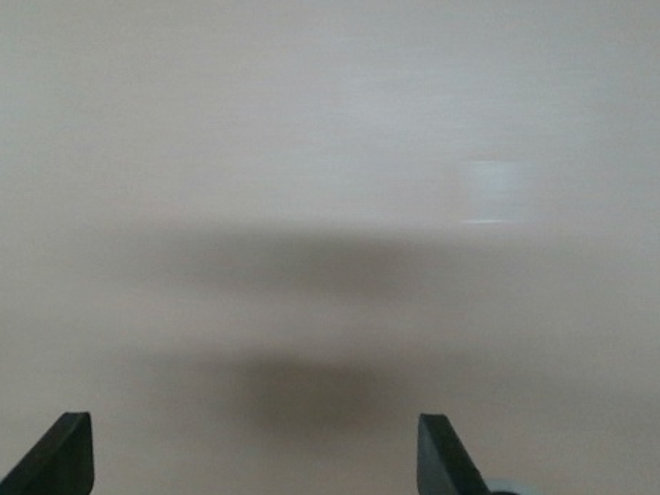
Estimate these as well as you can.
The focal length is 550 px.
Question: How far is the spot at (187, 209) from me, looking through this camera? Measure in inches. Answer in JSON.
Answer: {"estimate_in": 11.1}

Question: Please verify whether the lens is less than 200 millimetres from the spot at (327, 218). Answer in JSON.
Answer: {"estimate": false}

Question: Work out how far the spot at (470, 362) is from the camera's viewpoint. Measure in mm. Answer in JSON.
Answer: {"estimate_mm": 283}

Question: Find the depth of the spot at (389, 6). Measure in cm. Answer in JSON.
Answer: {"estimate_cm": 26.3}

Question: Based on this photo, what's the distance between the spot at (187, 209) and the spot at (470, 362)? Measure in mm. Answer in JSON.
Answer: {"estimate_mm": 163}

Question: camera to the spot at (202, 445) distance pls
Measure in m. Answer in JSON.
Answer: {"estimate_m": 0.298}

